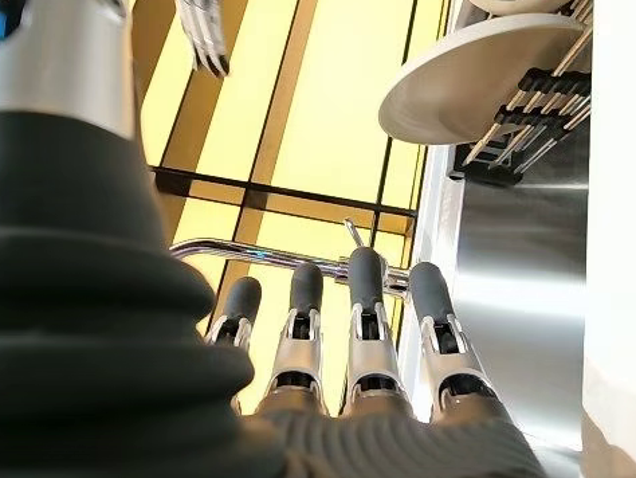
Operator: Depth estimate for the point at (468, 249), please.
[1] 485 millimetres
[2] 113 millimetres
[3] 54 millimetres
[4] 234 millimetres
Robot: [1] 485 millimetres
Operator: What's the length of the vector from the point at (574, 296) to the point at (544, 438)?
[1] 144 millimetres
[2] 86 millimetres
Robot: [1] 144 millimetres
Operator: What distance is the point at (141, 14) from the camera at?
[1] 492 millimetres
[2] 877 millimetres
[3] 276 millimetres
Robot: [2] 877 millimetres
Operator: Compared with the point at (501, 28), is the point at (372, 211) farther from the camera?
[1] Yes
[2] No
Robot: [1] Yes
Operator: Is the point at (544, 438) out past 1100 millimetres from the camera?
[1] Yes
[2] No
Robot: [2] No
Operator: Straight-line distance, the point at (577, 43) to the point at (372, 211)?
[1] 773 millimetres
[2] 1484 millimetres
[3] 403 millimetres
[4] 210 millimetres
Robot: [3] 403 millimetres
